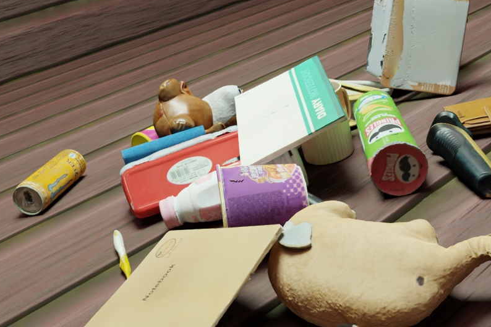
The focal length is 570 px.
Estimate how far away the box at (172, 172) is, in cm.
86.7
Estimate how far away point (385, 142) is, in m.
0.763
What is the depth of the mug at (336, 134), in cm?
87.2
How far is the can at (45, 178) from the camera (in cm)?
99.4
